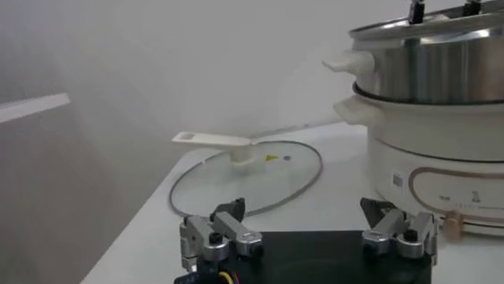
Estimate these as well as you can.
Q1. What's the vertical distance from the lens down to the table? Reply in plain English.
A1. It's 0.244 m up.

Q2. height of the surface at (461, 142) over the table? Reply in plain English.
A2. Its height is 0.113 m.

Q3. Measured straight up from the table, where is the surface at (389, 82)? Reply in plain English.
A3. It's 0.170 m up.

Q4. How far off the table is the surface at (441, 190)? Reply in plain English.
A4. Its height is 0.062 m.

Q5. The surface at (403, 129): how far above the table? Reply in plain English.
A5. It's 0.121 m up.

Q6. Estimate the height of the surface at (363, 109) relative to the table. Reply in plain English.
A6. Its height is 0.138 m.

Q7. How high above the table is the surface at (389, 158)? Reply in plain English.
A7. It's 0.081 m up.

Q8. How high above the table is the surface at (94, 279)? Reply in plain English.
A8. It's 0.000 m up.

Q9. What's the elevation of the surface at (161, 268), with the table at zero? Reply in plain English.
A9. It's 0.000 m up.

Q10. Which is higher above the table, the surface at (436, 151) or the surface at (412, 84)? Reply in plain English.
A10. It's the surface at (412, 84).

